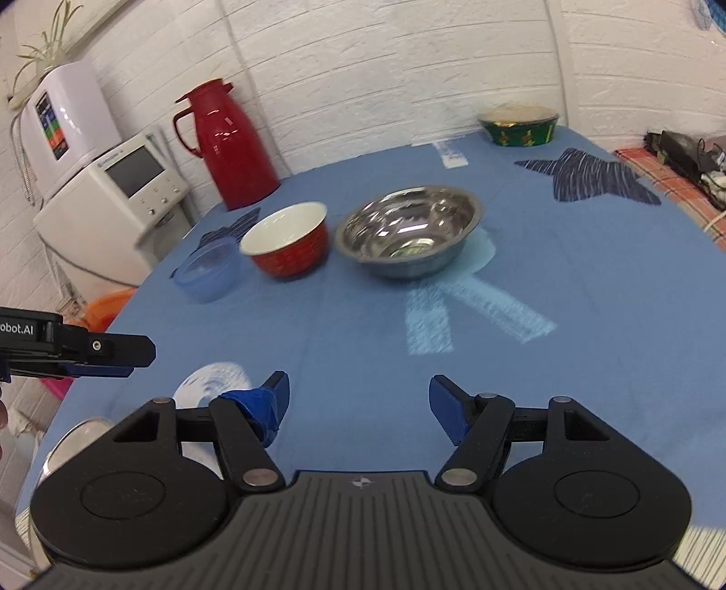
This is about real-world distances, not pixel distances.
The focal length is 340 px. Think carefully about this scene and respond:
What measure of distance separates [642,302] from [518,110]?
508 millimetres

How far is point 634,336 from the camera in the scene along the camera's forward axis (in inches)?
7.58

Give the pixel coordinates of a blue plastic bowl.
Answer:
(209, 272)

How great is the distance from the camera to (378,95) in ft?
2.065

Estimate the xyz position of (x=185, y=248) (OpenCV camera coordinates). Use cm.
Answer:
(-36.7, -10.1, 62.1)

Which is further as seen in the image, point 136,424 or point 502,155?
point 502,155

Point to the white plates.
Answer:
(68, 443)

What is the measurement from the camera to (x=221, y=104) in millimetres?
585

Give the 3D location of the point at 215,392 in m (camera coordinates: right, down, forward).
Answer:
(-0.138, 0.088, 0.283)

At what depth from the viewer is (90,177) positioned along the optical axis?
529mm

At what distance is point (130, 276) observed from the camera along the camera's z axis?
0.720 m

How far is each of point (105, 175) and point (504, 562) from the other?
0.850 meters

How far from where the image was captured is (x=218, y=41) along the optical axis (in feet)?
1.806

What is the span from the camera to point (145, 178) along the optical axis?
65.8 cm

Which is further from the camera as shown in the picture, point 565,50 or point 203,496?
point 565,50

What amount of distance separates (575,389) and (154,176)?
0.904m

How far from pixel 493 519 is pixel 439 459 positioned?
0.155 m

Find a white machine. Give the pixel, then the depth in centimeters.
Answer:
(123, 191), 59.3 centimeters

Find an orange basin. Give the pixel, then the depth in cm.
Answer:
(105, 309), 77.3 cm

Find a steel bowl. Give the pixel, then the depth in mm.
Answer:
[409,232], 358 mm

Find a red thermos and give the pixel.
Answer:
(227,141)

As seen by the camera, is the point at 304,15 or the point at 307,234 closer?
the point at 307,234

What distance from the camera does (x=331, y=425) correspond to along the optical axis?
226mm
